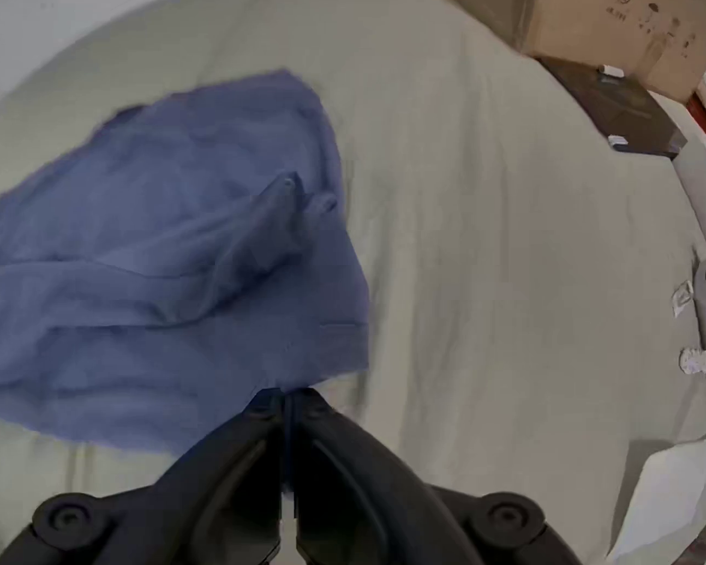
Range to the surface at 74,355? 16.0 cm
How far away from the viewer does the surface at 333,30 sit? 29.4 cm
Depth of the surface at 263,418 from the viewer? 8.5 cm
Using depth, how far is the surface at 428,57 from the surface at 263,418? 35.3 cm
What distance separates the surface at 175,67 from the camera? 28.6 cm
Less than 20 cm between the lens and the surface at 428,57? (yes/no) no
